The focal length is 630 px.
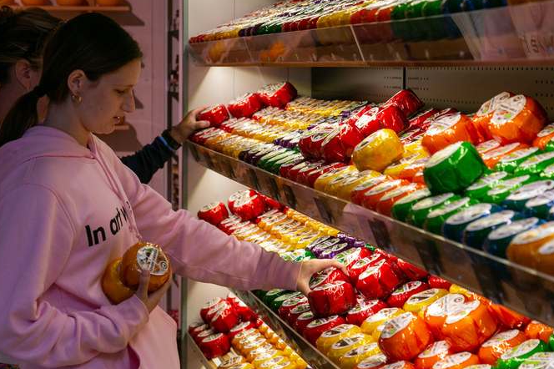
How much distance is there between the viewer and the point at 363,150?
147 centimetres

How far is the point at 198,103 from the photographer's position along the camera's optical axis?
2889 millimetres

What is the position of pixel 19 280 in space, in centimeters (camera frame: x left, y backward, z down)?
(55, -134, 21)

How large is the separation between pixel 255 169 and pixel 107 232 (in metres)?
0.62

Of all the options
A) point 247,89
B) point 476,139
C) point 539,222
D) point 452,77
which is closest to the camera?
point 539,222

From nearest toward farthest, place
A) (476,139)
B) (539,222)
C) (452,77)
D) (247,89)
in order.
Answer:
1. (539,222)
2. (476,139)
3. (452,77)
4. (247,89)

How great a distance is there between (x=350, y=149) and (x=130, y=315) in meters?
0.69

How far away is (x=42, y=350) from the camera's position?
1362 mm

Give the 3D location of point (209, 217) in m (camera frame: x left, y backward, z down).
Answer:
(0.31, -2.83, 0.15)

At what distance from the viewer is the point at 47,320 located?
1.36 metres

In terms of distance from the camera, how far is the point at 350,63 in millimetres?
1500

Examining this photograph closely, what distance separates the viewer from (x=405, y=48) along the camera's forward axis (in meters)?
1.20

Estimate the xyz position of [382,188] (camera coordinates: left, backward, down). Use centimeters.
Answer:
(-22, -129, 1)

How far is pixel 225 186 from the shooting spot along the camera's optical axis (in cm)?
300

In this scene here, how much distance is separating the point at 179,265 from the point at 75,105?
2.21 ft

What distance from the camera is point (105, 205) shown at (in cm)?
156

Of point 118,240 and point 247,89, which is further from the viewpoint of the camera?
point 247,89

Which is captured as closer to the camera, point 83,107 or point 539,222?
point 539,222

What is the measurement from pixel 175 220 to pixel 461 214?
1.16 m

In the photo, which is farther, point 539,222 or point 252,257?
point 252,257

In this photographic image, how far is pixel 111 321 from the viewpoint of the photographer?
1460mm

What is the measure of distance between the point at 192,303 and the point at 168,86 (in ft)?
8.64

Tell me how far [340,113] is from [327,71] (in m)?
0.67
